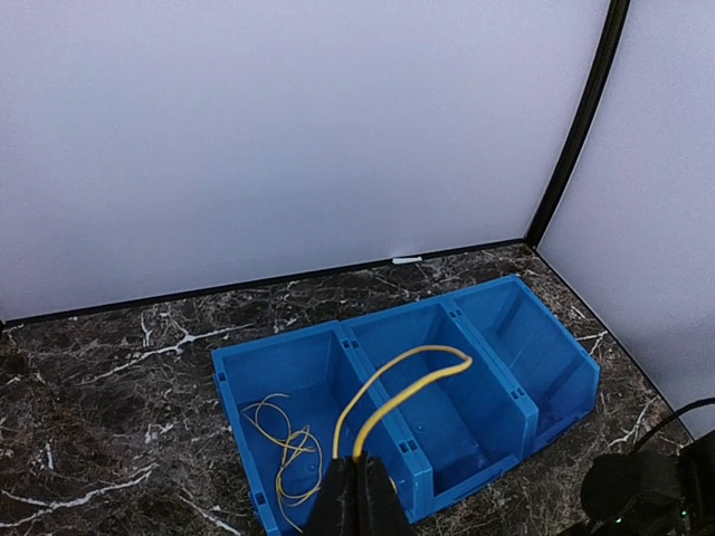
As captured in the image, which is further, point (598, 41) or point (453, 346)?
point (598, 41)

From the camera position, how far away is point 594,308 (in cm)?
75.9

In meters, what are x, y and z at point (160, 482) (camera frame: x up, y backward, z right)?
(-0.251, -0.367, -0.222)

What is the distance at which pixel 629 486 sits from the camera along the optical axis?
0.647ft

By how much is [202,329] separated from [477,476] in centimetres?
43.1

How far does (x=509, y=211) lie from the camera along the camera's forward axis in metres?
0.818

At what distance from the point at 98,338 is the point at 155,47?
0.427 metres

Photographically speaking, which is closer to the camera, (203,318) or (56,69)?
(56,69)

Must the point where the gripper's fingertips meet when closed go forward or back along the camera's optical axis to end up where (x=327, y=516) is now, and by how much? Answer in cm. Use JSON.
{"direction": "back", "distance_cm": 2.8}

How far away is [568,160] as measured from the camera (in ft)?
2.456

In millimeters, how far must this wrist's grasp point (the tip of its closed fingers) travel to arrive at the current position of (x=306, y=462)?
370

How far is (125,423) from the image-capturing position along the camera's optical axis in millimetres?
414

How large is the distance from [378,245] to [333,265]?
94 mm

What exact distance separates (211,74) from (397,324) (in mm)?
402

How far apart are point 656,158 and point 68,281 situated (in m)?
1.090

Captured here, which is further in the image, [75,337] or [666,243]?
[666,243]

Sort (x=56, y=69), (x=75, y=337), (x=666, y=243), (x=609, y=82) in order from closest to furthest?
(x=56, y=69) → (x=75, y=337) → (x=666, y=243) → (x=609, y=82)

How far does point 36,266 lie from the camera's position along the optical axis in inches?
18.72

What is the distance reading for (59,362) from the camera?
0.455 meters

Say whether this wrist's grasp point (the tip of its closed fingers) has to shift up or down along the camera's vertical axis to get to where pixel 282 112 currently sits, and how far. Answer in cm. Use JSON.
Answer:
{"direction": "up", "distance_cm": 27.1}

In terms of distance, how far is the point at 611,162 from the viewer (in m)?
0.659

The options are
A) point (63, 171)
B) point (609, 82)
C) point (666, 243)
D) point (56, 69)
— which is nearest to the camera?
point (56, 69)

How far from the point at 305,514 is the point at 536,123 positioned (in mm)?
774

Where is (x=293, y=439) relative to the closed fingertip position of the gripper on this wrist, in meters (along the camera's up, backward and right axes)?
(-0.154, -0.343, -0.070)

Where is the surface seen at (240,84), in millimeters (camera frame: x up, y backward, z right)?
(242, -447, -140)

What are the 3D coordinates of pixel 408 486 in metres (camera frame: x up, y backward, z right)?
(-0.209, -0.327, 0.058)

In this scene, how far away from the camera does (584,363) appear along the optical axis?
449mm
